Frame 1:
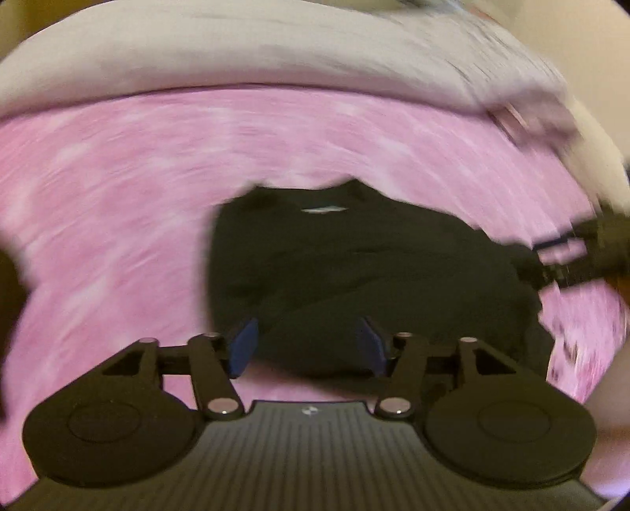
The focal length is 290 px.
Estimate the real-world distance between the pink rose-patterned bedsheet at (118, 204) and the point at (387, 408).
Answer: Roughly 41.8 cm.
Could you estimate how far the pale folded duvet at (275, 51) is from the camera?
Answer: Around 50.7 cm.
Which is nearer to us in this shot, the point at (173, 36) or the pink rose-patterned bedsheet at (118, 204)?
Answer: Looks like the pink rose-patterned bedsheet at (118, 204).
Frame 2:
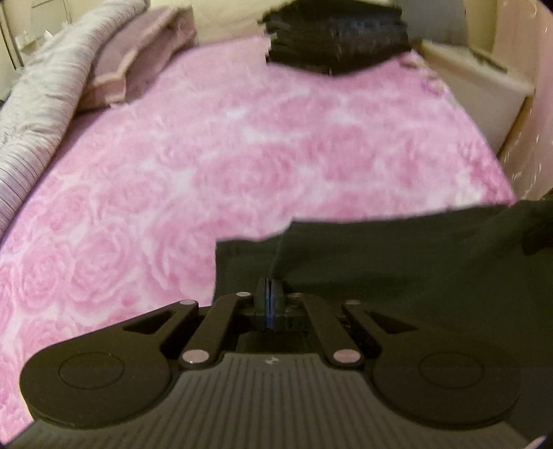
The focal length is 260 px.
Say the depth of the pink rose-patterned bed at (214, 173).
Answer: Looks like 29.3 cm.
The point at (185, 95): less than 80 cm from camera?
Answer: Yep
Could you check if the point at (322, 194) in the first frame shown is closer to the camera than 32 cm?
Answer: Nope
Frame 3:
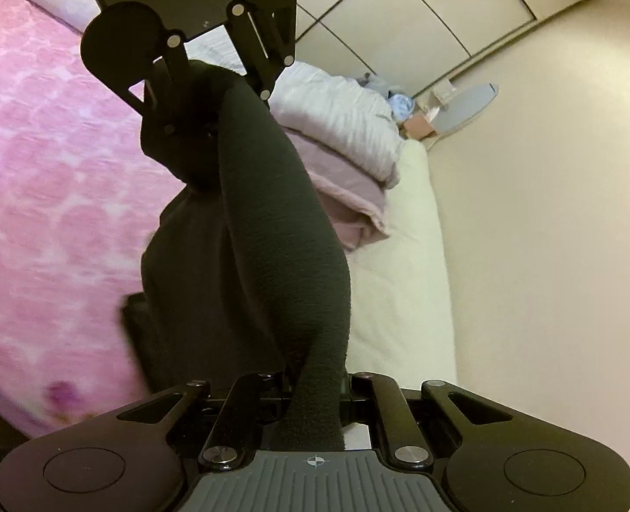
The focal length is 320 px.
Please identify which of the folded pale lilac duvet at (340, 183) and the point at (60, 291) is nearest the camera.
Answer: It looks like the point at (60, 291) is nearer.
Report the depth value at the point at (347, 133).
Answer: Approximately 85.4 cm.
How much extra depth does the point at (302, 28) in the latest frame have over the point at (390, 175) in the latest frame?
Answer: About 60.5 cm further away.
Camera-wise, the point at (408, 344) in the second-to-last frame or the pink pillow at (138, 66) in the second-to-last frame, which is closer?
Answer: The point at (408, 344) in the second-to-last frame, it seems.
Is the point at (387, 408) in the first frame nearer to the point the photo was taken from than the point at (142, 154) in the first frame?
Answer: Yep
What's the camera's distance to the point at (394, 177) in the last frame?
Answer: It's about 92.0 cm away.
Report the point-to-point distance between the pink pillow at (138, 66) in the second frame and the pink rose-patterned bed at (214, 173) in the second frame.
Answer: About 52.7 cm apart.
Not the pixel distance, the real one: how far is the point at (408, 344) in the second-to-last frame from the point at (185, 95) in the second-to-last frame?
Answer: Straight line: 55.3 cm.
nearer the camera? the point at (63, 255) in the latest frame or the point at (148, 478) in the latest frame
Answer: The point at (148, 478) in the latest frame, by the look of it.
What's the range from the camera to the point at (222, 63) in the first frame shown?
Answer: The depth is 48.5 cm.
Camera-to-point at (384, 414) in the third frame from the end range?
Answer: Its depth is about 6.2 cm.
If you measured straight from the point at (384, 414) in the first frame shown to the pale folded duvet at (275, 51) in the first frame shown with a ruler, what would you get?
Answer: Around 64.5 cm, point to point.
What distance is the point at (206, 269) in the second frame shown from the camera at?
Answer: I'd estimate 21.5 cm.
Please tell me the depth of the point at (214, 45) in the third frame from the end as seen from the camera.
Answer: Around 46.2 cm.
